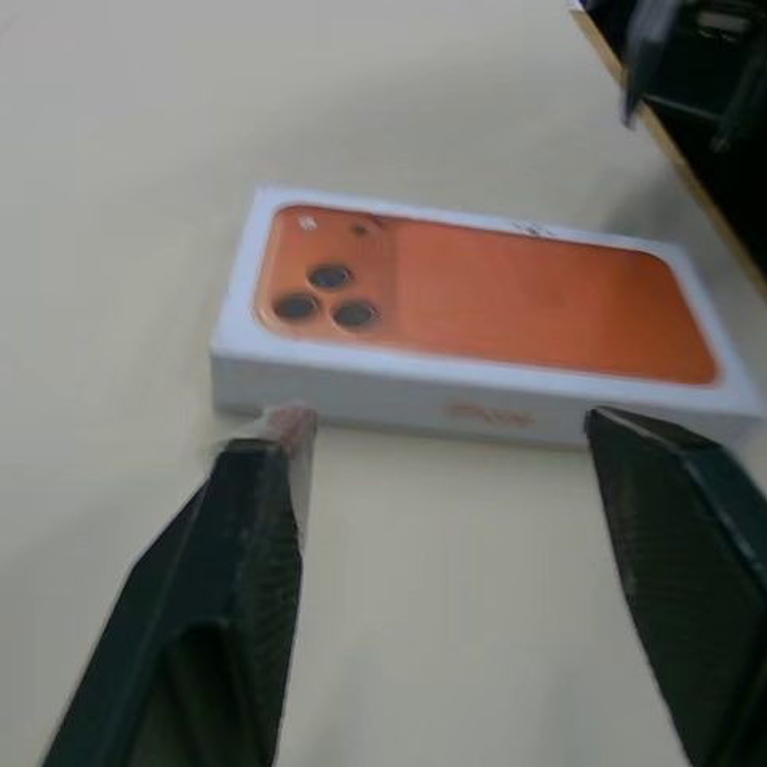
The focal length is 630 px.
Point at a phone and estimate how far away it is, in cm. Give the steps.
Pixel: (355, 278)
Edge pixels: (262, 266), (694, 320)
Size in pixels = √((694 - 262)² + (320 - 266)²) = 435 px
Physical size ≈ 15.2 cm
Distance = focal length × physical size / size in pixels = 630 × 15.2 / 435 = 22.0 cm
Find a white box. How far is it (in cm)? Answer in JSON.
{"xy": [379, 384], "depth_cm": 18.7}
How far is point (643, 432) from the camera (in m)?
0.083
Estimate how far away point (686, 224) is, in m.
0.317
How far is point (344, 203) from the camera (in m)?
0.232
